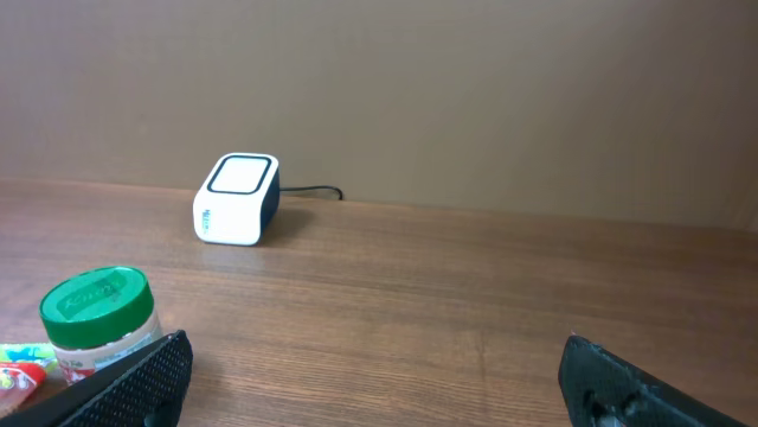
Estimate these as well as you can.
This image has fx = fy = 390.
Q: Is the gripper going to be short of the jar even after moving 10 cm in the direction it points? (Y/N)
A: Y
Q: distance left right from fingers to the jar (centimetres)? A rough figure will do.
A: left by 18 cm
